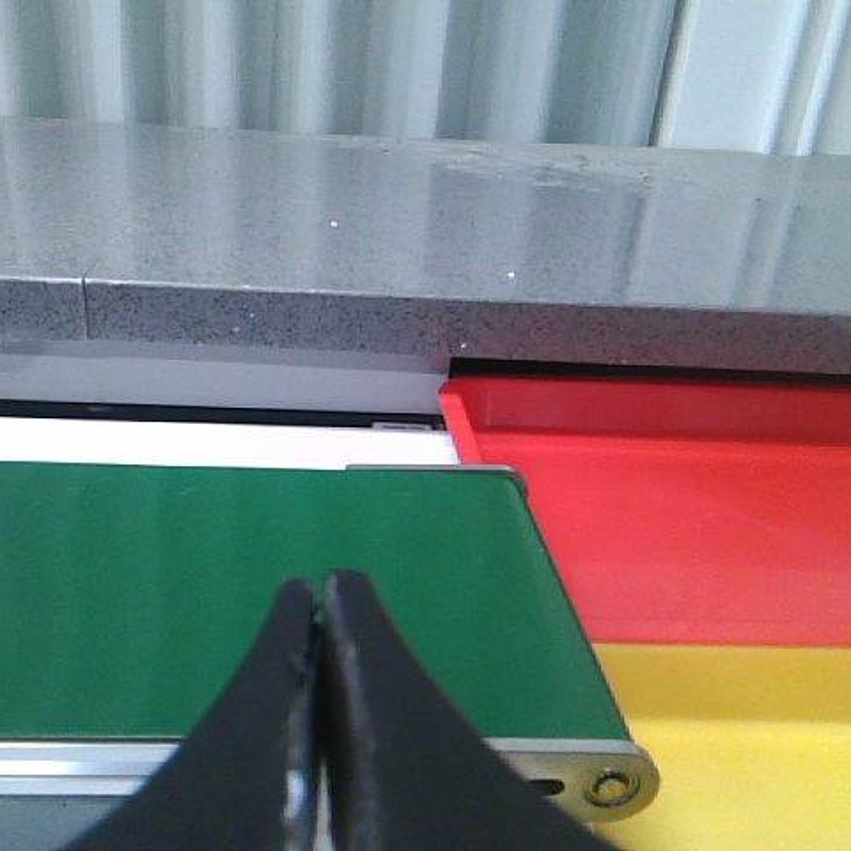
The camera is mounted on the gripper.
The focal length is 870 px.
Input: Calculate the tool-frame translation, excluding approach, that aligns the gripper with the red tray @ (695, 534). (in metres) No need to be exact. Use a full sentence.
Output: Aligning the claw with the red tray @ (695, 534) in the gripper frame takes 0.20 m right and 0.16 m down.
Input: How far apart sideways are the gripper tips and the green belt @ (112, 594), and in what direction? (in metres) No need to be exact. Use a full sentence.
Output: Lining my fingers up with the green belt @ (112, 594) takes a sideways move of 0.07 m left.
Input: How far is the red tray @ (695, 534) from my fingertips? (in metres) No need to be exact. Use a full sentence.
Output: From the end effector fingertips to the red tray @ (695, 534) it is 0.41 m.
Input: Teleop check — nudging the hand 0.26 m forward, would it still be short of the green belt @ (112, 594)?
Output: no
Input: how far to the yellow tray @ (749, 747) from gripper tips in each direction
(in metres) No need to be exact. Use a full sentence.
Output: I can touch the yellow tray @ (749, 747) with my fingertips by moving 0.16 m right, 0.17 m down and 0.17 m forward.
